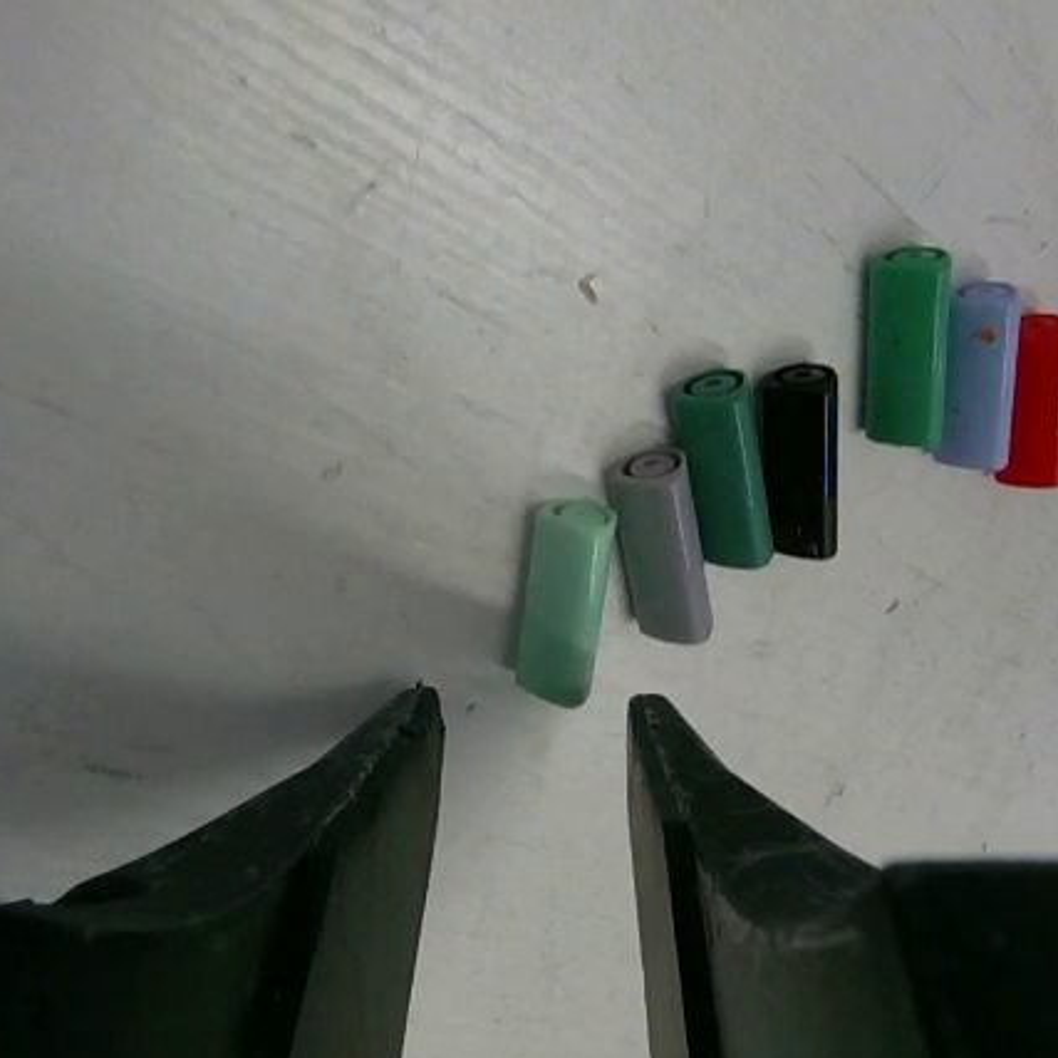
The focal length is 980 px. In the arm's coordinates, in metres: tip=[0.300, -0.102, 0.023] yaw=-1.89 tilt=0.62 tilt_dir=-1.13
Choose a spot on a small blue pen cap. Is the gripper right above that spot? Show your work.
Small blue pen cap: at (984, 315)
Spot straight below the gripper: (512, 690)
Offset right in the picture ≈ 0.081 m
Offset up in the picture ≈ 0.053 m
Picture right, in the arm's axes = (cos(yaw), sin(yaw)) = (cos(-1.89), sin(-1.89)) = (-0.314, -0.949)
Picture up, in the arm's axes = (-sin(yaw), cos(yaw)) = (0.949, -0.314)
Move = offset right × picture right + offset up × picture up = 0.081 × (-0.314, -0.949) + 0.053 × (0.949, -0.314) = (0.025, -0.094) m
Goal = tip + move = (0.300, -0.102) + (0.025, -0.094) = (0.325, -0.196) m
Length of the move = √(0.025² + (-0.094)²) = 0.097 m
Lined up (within 0.02 m)? 0.097 ≥ 0.02, so no
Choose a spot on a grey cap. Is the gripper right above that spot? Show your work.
Grey cap: at (647, 484)
Spot straight below the gripper: (512, 690)
Offset right in the picture ≈ 0.021 m
Offset up in the picture ≈ 0.033 m
Picture right, in the arm's axes = (cos(yaw), sin(yaw)) = (cos(-1.89), sin(-1.89)) = (-0.314, -0.949)
Picture up, in the arm's axes = (-sin(yaw), cos(yaw)) = (0.949, -0.314)
Move = offset right × picture right + offset up × picture up = 0.021 × (-0.314, -0.949) + 0.033 × (0.949, -0.314) = (0.025, -0.030) m
Goal = tip + move = (0.300, -0.102) + (0.025, -0.030) = (0.325, -0.132) m
Length of the move = √(0.025² + (-0.030)²) = 0.039 m
Lined up (within 0.02 m)? 0.039 ≥ 0.02, so no
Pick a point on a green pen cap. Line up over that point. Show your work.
Green pen cap: at (714, 407)
Spot straight below the gripper: (512, 690)
Offset right in the picture ≈ 0.031 m
Offset up in the picture ≈ 0.044 m
Picture right, in the arm's axes = (cos(yaw), sin(yaw)) = (cos(-1.89), sin(-1.89)) = (-0.314, -0.949)
Picture up, in the arm's axes = (-sin(yaw), cos(yaw)) = (0.949, -0.314)
Move = offset right × picture right + offset up × picture up = 0.031 × (-0.314, -0.949) + 0.044 × (0.949, -0.314) = (0.032, -0.043) m
Goal = tip + move = (0.300, -0.102) + (0.032, -0.043) = (0.332, -0.145) m
Length of the move = √(0.032² + (-0.043)²) = 0.054 m
Lined up already (within 0.02 m)? 0.054 ≥ 0.02, so no
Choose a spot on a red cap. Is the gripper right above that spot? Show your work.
Red cap: at (1039, 444)
Spot straight below the gripper: (512, 690)
Offset right in the picture ≈ 0.101 m
Offset up in the picture ≈ 0.028 m
Picture right, in the arm's axes = (cos(yaw), sin(yaw)) = (cos(-1.89), sin(-1.89)) = (-0.314, -0.949)
Picture up, in the arm's axes = (-sin(yaw), cos(yaw)) = (0.949, -0.314)
Move = offset right × picture right + offset up × picture up = 0.101 × (-0.314, -0.949) + 0.028 × (0.949, -0.314) = (-0.005, -0.105) m
Goal = tip + move = (0.300, -0.102) + (-0.005, -0.105) = (0.295, -0.207) m
Length of the move = √((-0.005)² + (-0.105)²) = 0.105 m
Lined up (within 0.02 m)? 0.105 ≥ 0.02, so no
